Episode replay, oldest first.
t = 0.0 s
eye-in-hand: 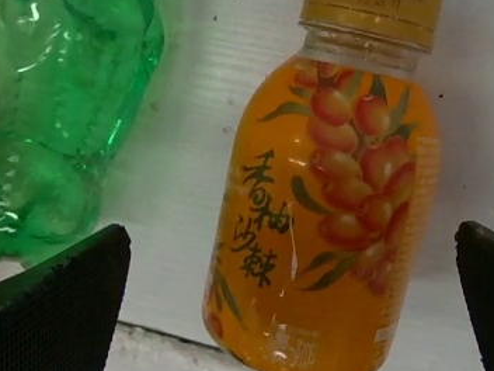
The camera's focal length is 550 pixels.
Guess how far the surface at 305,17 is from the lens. 0.148 meters
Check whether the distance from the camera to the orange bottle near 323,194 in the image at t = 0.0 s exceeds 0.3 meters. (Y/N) N
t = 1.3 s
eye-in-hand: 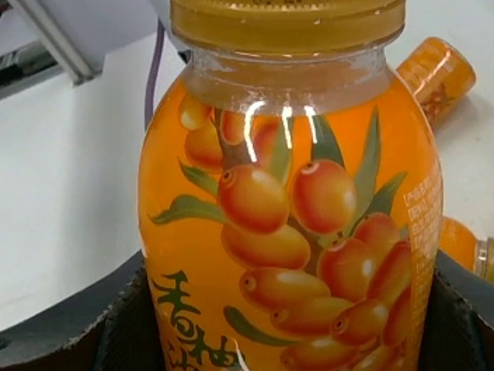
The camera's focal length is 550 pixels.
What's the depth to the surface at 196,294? 0.096 meters
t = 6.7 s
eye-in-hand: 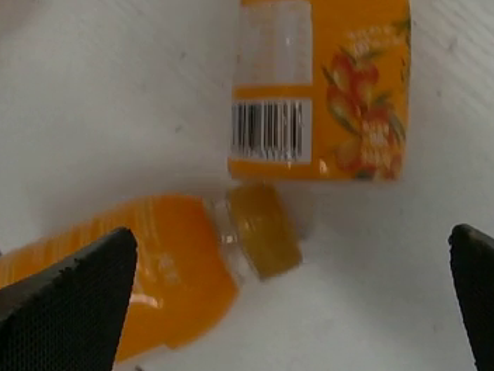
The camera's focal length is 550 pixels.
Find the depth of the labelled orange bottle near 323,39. 0.166 meters
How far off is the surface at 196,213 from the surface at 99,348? 0.098 meters
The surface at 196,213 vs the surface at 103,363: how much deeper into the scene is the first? 0.090 meters
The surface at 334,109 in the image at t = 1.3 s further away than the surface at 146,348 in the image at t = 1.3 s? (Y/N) Y
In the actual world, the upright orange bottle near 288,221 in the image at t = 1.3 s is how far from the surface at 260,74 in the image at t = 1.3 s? 0.023 meters
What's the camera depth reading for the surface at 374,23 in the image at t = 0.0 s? 0.142 meters
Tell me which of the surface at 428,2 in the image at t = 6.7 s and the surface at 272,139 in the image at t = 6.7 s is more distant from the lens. the surface at 428,2 in the image at t = 6.7 s
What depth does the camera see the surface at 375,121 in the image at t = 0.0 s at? 0.139 meters
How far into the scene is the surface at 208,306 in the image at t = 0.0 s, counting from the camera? 0.164 meters
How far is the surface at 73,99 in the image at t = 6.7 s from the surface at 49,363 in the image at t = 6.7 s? 0.174 meters
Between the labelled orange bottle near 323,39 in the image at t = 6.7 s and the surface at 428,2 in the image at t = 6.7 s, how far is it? 0.074 meters
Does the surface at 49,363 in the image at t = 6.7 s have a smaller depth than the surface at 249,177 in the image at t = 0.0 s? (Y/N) Y
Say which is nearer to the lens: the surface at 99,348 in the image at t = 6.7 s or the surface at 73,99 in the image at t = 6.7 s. the surface at 99,348 in the image at t = 6.7 s
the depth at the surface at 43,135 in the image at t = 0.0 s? 0.192 meters
